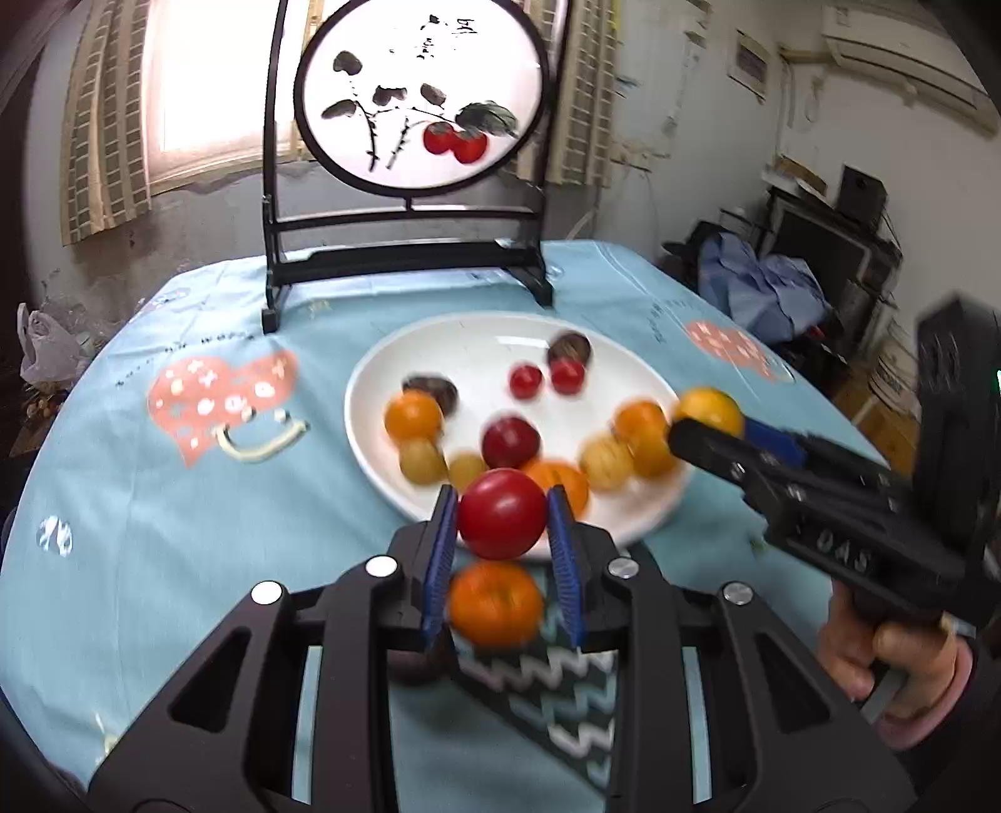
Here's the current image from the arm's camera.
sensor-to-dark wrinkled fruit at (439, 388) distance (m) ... 0.279
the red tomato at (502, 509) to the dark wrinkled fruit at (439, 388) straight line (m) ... 0.179
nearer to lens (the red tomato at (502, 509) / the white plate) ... red tomato
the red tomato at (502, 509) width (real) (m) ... 0.029
